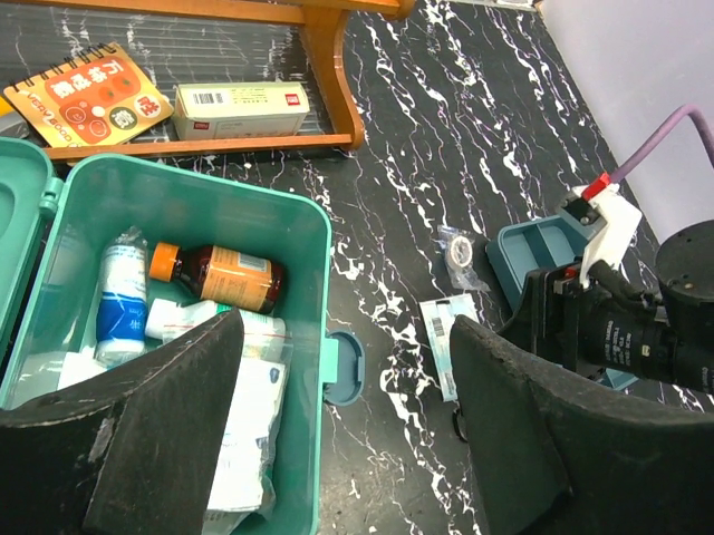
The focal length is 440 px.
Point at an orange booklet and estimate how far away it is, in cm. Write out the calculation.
Location: (95, 99)
Edges: (35, 128), (145, 76)
Apparent size = √((145 − 35)² + (128 − 76)²) = 122 px
Actual size ≈ 10.3 cm
Depth = focal length × actual size / apparent size = 440 × 10.3 / 122 = 37.1 cm
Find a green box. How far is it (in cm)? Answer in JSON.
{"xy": [109, 194], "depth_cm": 28.1}
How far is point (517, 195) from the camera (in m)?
0.570
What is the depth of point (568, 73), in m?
0.733
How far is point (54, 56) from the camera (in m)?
0.389
